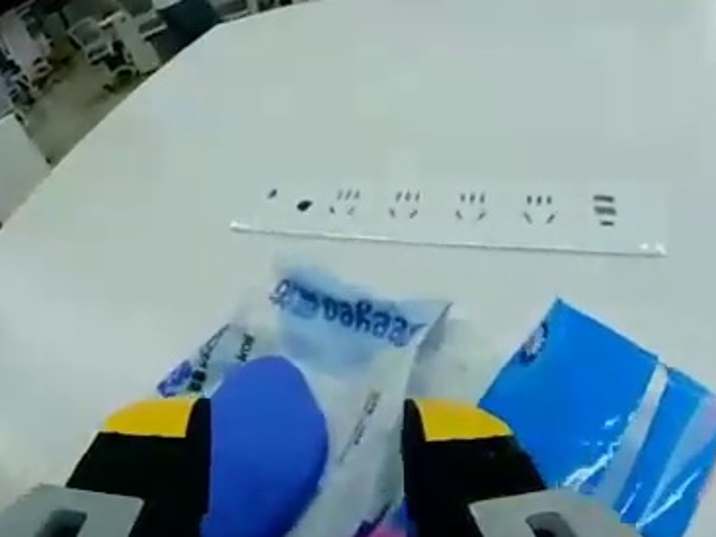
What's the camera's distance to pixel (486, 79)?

34 cm

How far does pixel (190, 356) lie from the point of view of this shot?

23 cm

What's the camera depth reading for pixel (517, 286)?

21 cm

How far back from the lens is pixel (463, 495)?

7 cm

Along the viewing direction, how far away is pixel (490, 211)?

24 cm

